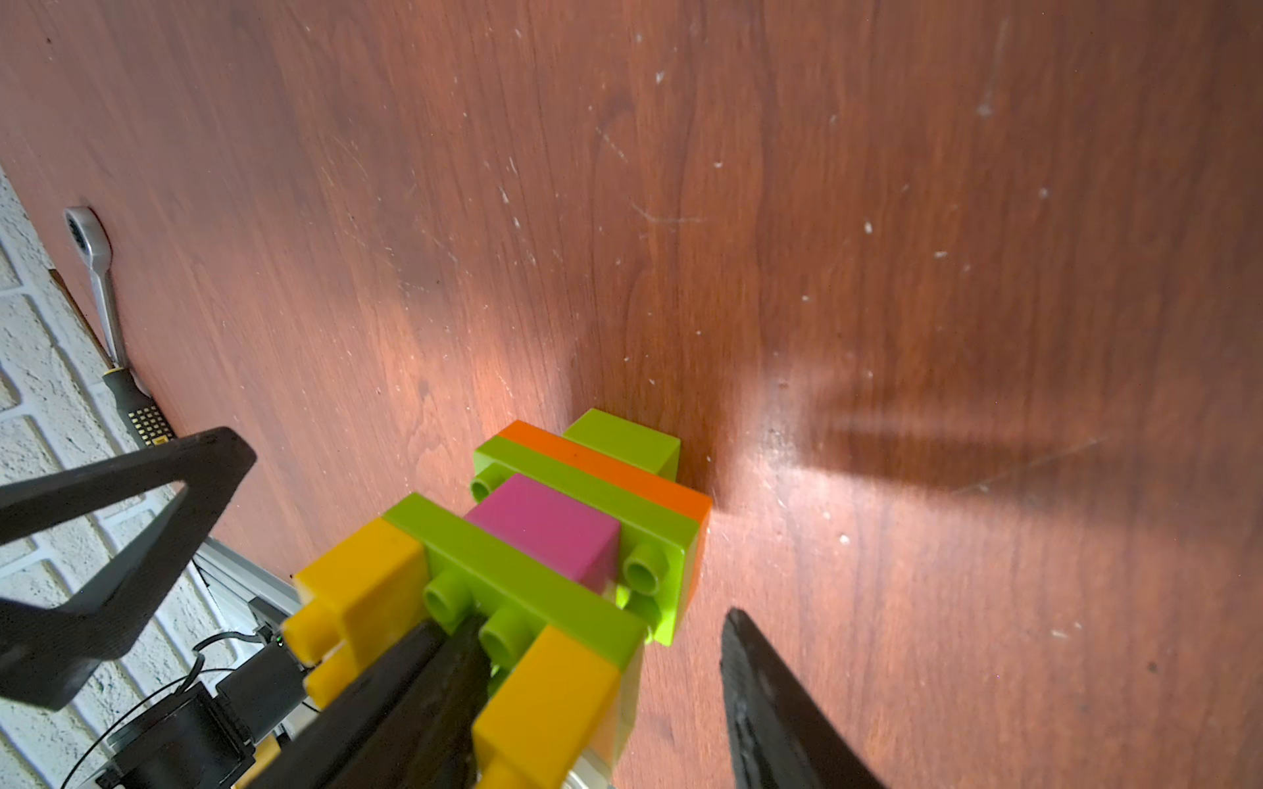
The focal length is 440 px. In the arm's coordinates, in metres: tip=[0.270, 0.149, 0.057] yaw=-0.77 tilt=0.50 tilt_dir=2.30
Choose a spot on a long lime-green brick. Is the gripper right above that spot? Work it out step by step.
Long lime-green brick: pixel (506, 579)
Spot straight below the gripper: (638, 595)
Gap right in the image ~ -0.015 m
Gap up in the image ~ 0.020 m
Image right, in the arm's axes = (cos(yaw), sin(yaw)) = (cos(-0.77), sin(-0.77)) = (0.718, -0.696)
Image up, in the arm's axes = (-sin(yaw), cos(yaw)) = (0.696, 0.718)
Move = gap right * image right + gap up * image up = -0.015 * (0.718, -0.696) + 0.020 * (0.696, 0.718) = (0.003, 0.025) m
Goal = tip + move = (0.270, 0.149) + (0.003, 0.025) = (0.273, 0.174) m
Distance to move = sqrt(0.003**2 + 0.025**2) = 0.025 m
Lined up (within 0.02 m)? 0.025 >= 0.02, so no
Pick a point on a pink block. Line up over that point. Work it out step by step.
Pink block: pixel (563, 532)
Spot straight below the gripper: (638, 595)
Gap right in the image ~ -0.014 m
Gap up in the image ~ 0.019 m
Image right, in the arm's axes = (cos(yaw), sin(yaw)) = (cos(-0.77), sin(-0.77)) = (0.718, -0.696)
Image up, in the arm's axes = (-sin(yaw), cos(yaw)) = (0.696, 0.718)
Move = gap right * image right + gap up * image up = -0.014 * (0.718, -0.696) + 0.019 * (0.696, 0.718) = (0.003, 0.023) m
Goal = tip + move = (0.270, 0.149) + (0.003, 0.023) = (0.273, 0.172) m
Distance to move = sqrt(0.003**2 + 0.023**2) = 0.023 m
Lined up already (within 0.02 m)? 0.023 >= 0.02, so no
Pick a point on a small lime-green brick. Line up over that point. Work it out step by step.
Small lime-green brick: pixel (607, 434)
Spot straight below the gripper: (638, 595)
Gap right in the image ~ -0.025 m
Gap up in the image ~ 0.019 m
Image right, in the arm's axes = (cos(yaw), sin(yaw)) = (cos(-0.77), sin(-0.77)) = (0.718, -0.696)
Image up, in the arm's axes = (-sin(yaw), cos(yaw)) = (0.696, 0.718)
Move = gap right * image right + gap up * image up = -0.025 * (0.718, -0.696) + 0.019 * (0.696, 0.718) = (-0.005, 0.031) m
Goal = tip + move = (0.270, 0.149) + (-0.005, 0.031) = (0.265, 0.180) m
Distance to move = sqrt((-0.005)**2 + 0.031**2) = 0.031 m
Lined up already (within 0.02 m)? 0.031 >= 0.02, so no
